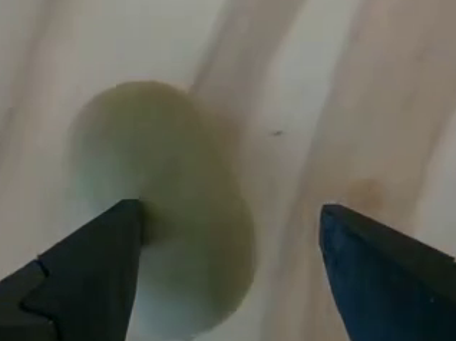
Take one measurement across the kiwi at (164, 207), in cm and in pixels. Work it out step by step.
True size ≈ 6.4 cm
Opposite edges: (118, 84), (211, 329)
Size in pixels = √((211 - 118)² + (329 - 84)²) = 262 px
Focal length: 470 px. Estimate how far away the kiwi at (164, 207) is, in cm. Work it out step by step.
Depth = focal length × true size / size in pixels = 470 × 6.4 / 262 = 11.5 cm
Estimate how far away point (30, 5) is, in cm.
12.7
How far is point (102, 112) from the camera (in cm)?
11.2
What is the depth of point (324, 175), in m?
0.128
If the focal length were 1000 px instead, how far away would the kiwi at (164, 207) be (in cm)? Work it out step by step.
Depth = focal length × true size / size in pixels = 1000 × 6.4 / 262 = 24.4 cm
